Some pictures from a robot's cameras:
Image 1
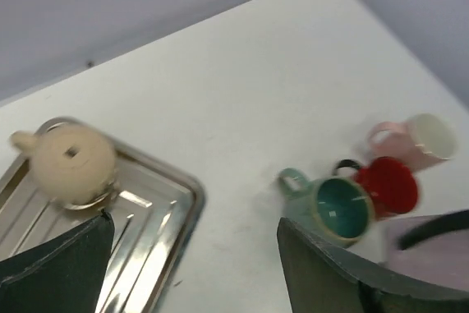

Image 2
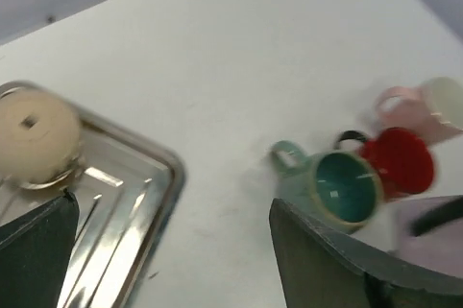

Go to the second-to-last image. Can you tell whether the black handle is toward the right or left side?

Right.

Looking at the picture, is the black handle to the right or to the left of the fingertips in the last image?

Right.

